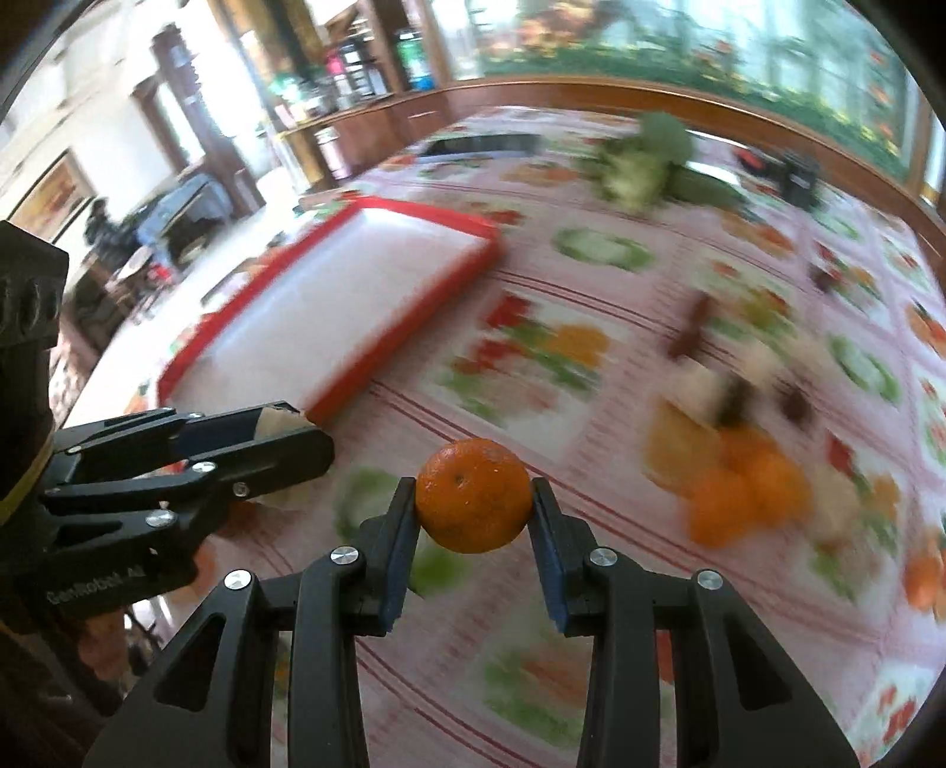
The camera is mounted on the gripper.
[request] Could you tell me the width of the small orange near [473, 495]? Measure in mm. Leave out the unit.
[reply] 34
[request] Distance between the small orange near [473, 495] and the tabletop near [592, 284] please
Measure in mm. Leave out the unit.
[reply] 194
